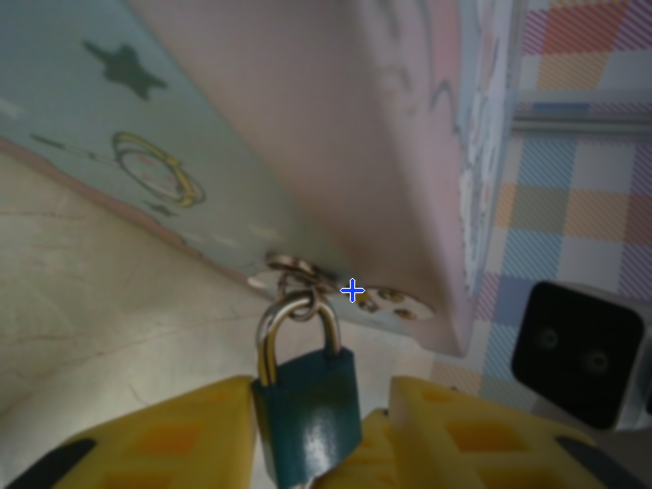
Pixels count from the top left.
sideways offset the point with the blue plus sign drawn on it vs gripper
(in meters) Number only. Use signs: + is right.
+0.007

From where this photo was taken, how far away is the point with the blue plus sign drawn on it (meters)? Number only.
0.103

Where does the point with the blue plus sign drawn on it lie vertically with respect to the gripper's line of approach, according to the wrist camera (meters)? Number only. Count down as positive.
-0.017

